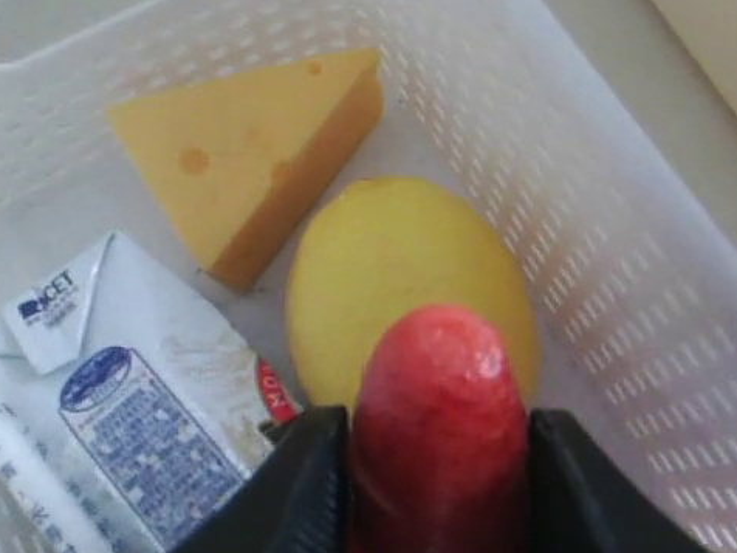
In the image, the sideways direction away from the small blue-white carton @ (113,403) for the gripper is right.
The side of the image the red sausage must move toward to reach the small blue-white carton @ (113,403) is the left.
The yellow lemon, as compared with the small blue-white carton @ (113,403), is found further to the right in the image.
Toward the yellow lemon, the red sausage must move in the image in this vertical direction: up.
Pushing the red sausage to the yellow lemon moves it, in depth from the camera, farther
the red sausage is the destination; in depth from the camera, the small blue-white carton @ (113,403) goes closer
